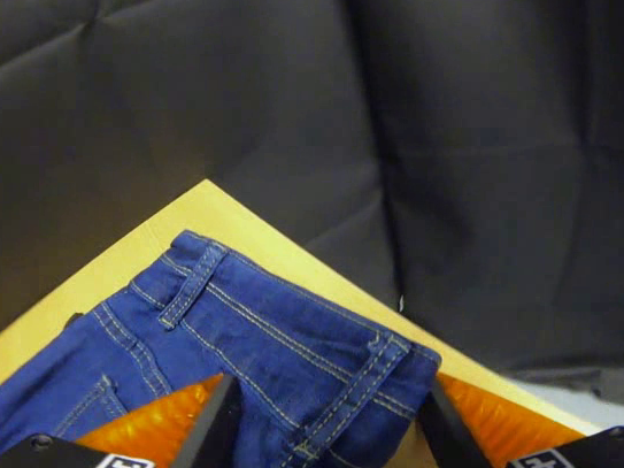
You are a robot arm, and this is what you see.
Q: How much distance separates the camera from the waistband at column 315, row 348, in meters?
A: Estimated at 0.161 meters.
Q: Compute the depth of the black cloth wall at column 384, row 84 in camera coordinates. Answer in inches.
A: That's 19.1 inches.
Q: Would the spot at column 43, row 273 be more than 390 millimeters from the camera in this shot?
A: No
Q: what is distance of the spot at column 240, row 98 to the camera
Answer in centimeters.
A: Somewhere near 37.3 centimeters.
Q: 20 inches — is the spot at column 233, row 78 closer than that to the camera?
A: Yes
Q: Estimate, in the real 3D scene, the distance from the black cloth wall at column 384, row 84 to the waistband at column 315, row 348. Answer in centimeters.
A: They're about 45.5 centimeters apart.
